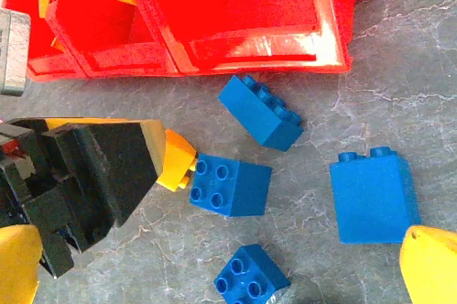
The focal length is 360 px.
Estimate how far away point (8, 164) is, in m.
0.156
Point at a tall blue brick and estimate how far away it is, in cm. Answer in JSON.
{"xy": [230, 189], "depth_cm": 20.5}
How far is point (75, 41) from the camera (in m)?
0.312
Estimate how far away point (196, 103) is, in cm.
28.7
